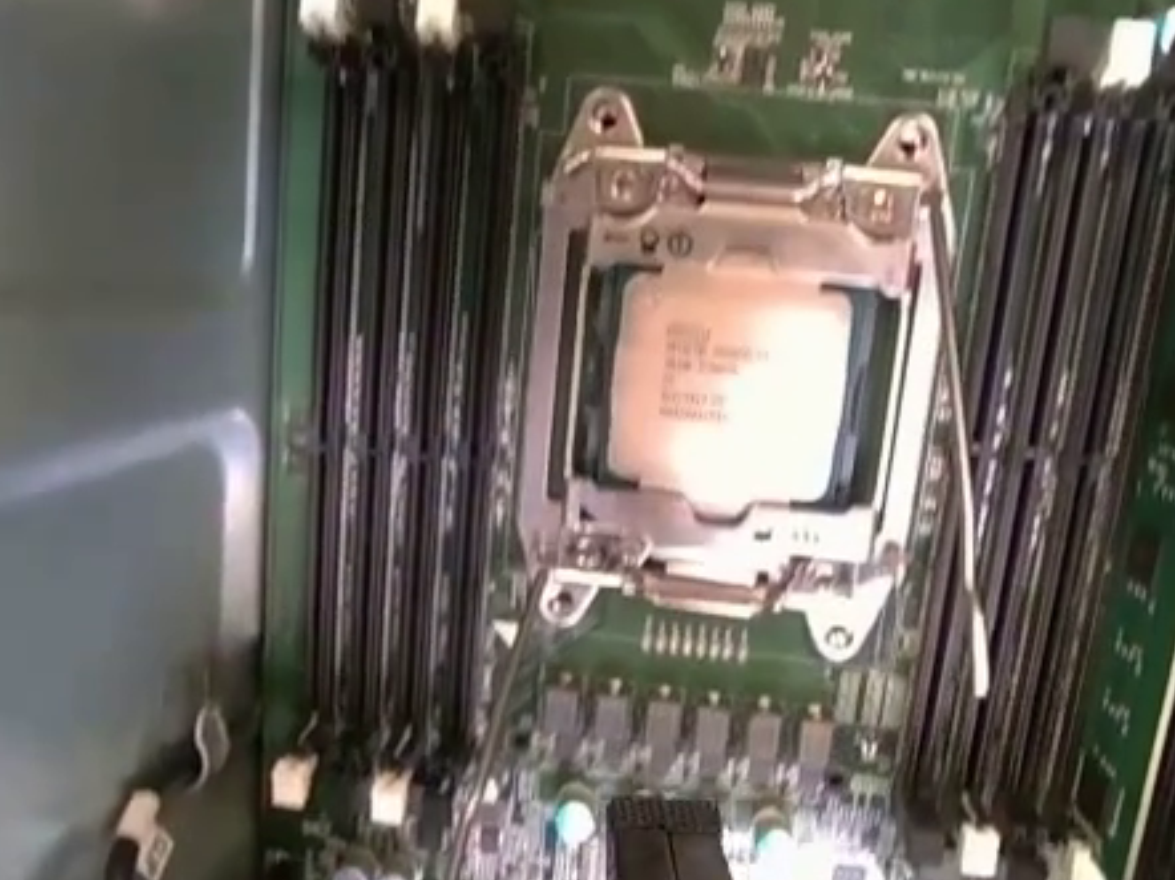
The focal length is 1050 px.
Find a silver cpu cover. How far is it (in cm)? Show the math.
Pixel: (743, 269)
Endpoints: (709, 613), (753, 160)
Span in pixels = sqrt((753 - 709)^2 + (613 - 160)^2) = 455 px
Real span: about 8.5 cm
Depth = focal length * real span / span in pixels = 1050 * 8.5 / 455 = 19.6 cm
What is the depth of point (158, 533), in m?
0.184
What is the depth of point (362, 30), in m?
0.180
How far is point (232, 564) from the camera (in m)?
0.214
